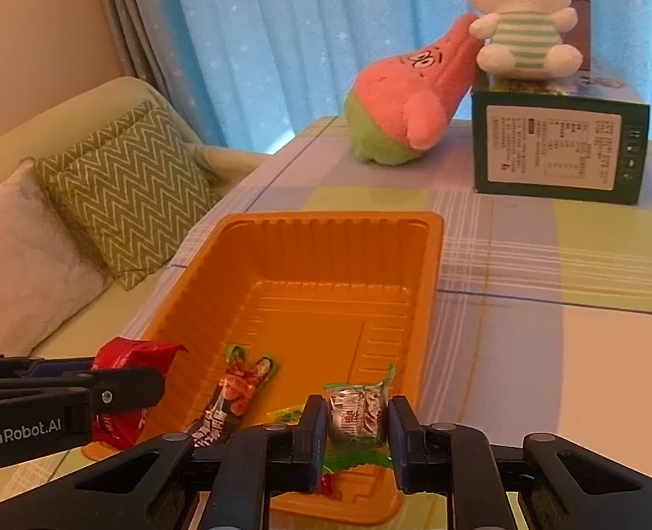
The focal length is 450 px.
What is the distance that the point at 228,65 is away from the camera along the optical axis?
1.227 m

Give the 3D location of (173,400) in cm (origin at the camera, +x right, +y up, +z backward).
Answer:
(-12.2, -10.5, -33.5)

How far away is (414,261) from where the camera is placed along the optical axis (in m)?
0.396

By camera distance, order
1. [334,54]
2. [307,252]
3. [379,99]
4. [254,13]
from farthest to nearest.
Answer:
[254,13], [334,54], [379,99], [307,252]

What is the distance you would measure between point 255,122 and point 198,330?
1.063 m

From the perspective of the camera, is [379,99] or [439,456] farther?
[379,99]

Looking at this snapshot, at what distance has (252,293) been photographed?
450 millimetres

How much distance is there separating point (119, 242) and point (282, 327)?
2.791 ft

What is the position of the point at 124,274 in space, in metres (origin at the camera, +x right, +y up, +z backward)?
(-0.526, -0.018, -1.106)

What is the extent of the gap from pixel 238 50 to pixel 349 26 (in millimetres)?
435

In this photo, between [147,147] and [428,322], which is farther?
[147,147]

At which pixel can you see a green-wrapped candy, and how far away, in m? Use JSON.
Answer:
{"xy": [356, 408], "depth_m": 0.134}

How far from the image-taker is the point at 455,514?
0.060m

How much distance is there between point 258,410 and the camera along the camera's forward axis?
1.106 ft

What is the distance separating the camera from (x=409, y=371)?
0.859 ft

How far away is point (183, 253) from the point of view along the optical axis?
0.537 meters

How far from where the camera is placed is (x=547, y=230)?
1.442ft

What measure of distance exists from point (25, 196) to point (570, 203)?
1.181m
